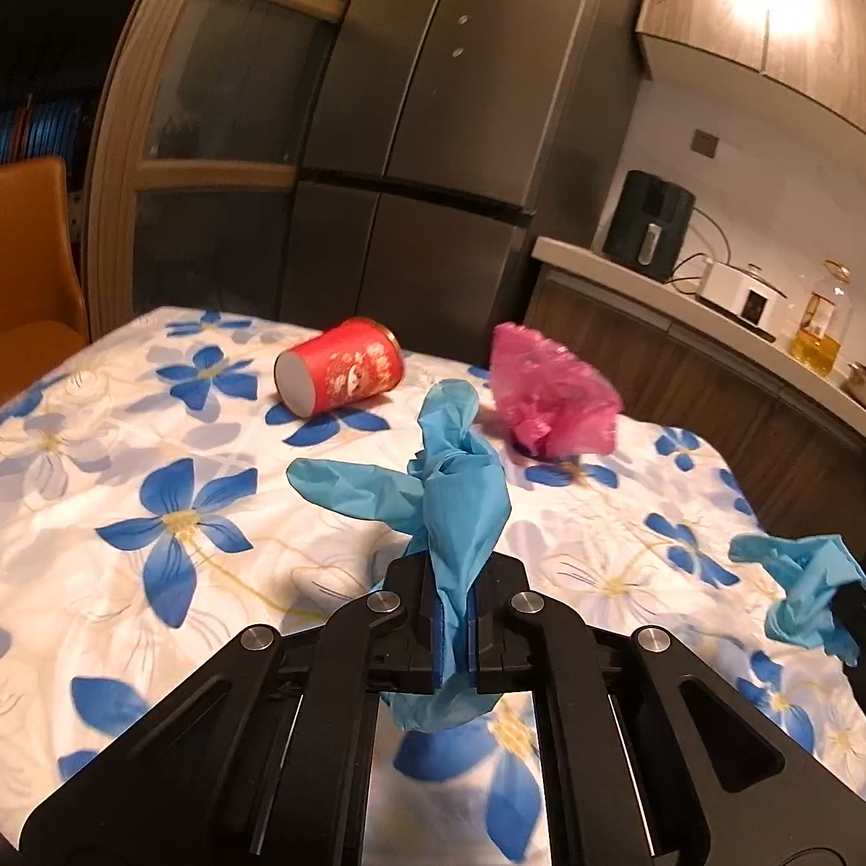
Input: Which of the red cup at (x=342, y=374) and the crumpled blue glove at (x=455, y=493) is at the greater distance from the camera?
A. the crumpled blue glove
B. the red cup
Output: B.
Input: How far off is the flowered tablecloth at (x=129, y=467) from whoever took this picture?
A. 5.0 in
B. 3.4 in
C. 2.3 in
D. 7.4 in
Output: D.
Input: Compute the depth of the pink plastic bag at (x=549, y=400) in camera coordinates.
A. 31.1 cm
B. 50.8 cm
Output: A.
